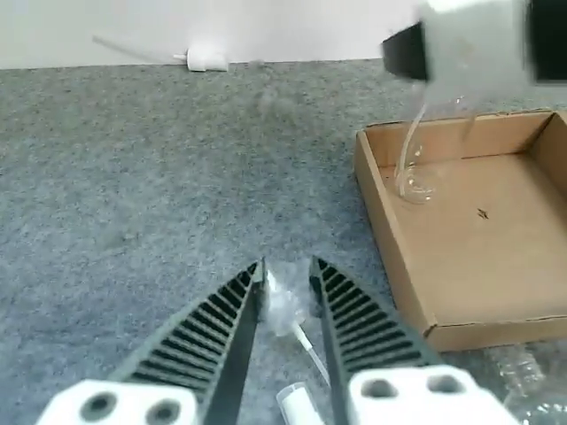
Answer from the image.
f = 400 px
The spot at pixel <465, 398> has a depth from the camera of 0.073 m.
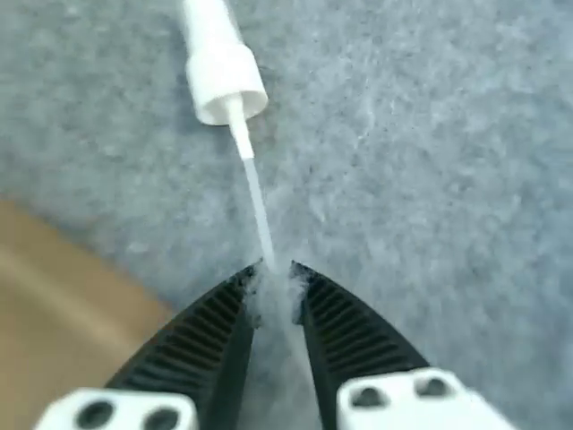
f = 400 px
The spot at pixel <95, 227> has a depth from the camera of 0.147 m.
